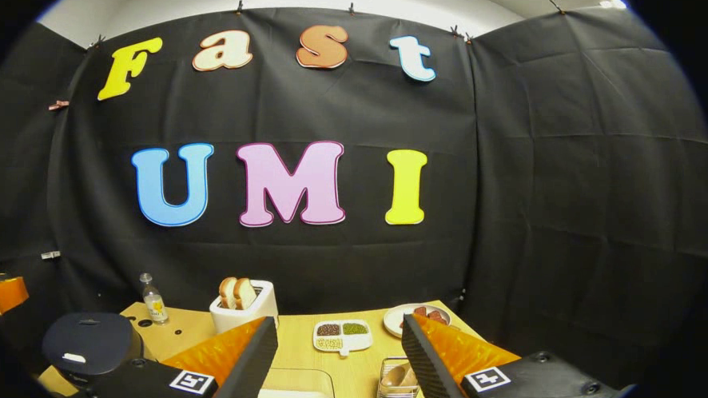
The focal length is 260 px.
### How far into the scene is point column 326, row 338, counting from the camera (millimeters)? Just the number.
587

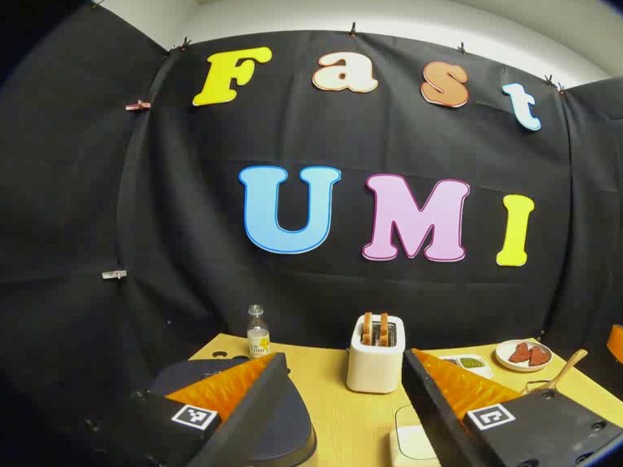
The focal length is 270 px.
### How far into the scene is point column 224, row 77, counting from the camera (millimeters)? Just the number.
835

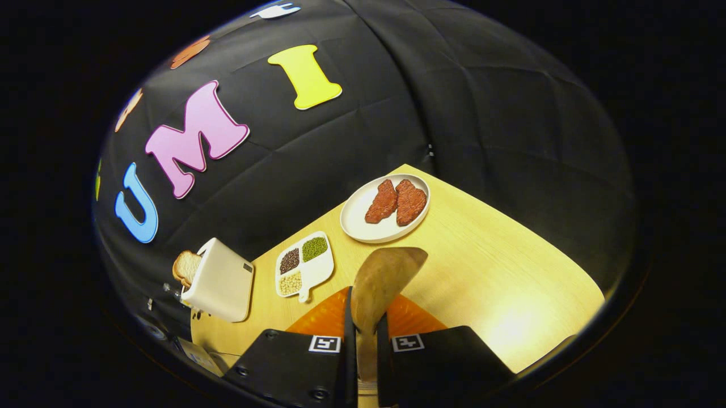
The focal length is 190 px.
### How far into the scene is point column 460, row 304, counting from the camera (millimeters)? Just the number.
177

